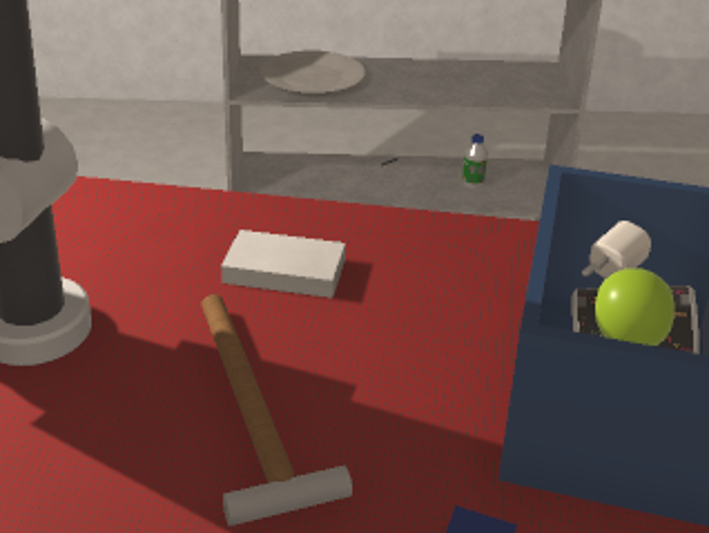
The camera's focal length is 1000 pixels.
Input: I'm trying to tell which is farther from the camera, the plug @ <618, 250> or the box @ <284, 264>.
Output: the box
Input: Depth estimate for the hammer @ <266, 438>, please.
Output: 93.3 centimeters
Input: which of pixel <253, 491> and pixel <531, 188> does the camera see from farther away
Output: pixel <531, 188>
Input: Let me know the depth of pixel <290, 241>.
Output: 120.2 centimeters
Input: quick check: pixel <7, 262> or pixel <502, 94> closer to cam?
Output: pixel <7, 262>
